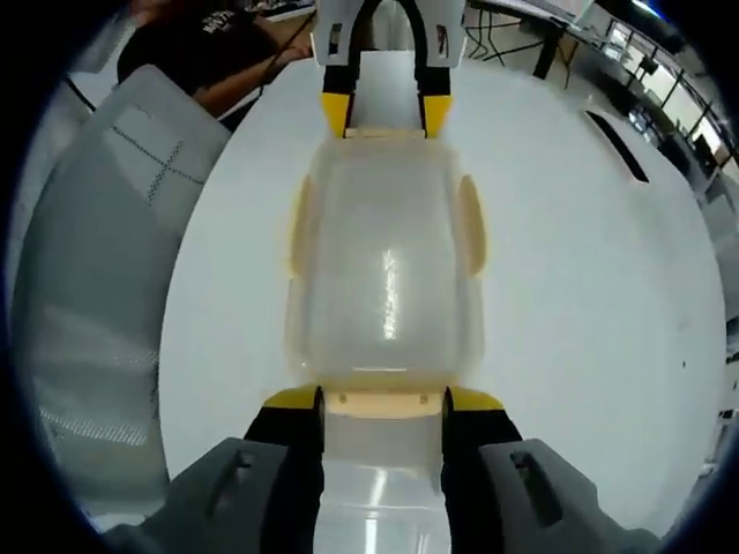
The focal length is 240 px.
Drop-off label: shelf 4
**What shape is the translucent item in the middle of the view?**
It is roughly rectangular with rounded corners.

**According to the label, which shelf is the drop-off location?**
The drop-off location is shelf 4.

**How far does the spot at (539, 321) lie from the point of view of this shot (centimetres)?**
About 14 cm.

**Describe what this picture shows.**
A wide-angle view from a gripper shows a translucent plastic container with pale yellow clips on a white table, with yellow-and-black gripper fingers around it and a person in a dark shirt nearby.

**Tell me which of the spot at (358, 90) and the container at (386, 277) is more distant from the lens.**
The spot at (358, 90) is further away.

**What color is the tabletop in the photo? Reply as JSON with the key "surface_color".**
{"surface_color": "white"}

